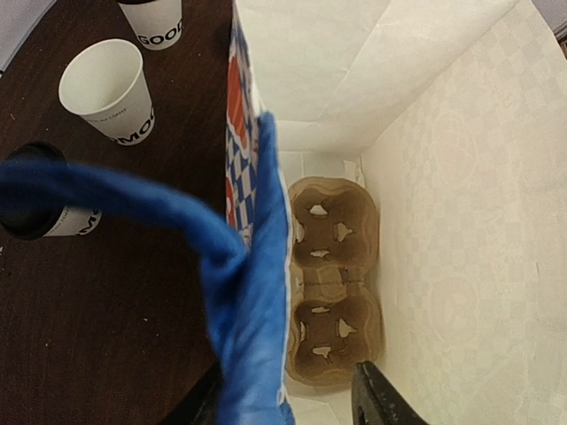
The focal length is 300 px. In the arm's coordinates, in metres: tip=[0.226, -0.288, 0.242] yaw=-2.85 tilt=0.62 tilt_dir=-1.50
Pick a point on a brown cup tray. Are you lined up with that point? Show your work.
Brown cup tray: pixel (332, 283)
Where the gripper would land if lowered straight down: (261, 305)
Offset right in the picture: about 0.076 m
Offset up in the picture: about 0.025 m
Picture right, in the arm's axes = (cos(yaw), sin(yaw)) = (cos(-2.85), sin(-2.85)) = (-0.958, -0.287)
Picture up, in the arm's axes = (-sin(yaw), cos(yaw)) = (0.287, -0.958)
Move = offset right * picture right + offset up * picture up = 0.076 * (-0.958, -0.287) + 0.025 * (0.287, -0.958) = (-0.066, -0.046) m
New position = tip + move = (0.226, -0.288) + (-0.066, -0.046) = (0.160, -0.334) m
Length of the move = sqrt((-0.066)^2 + (-0.046)^2) = 0.080 m
Lined up (within 0.02 m)? 0.080 >= 0.02, so no
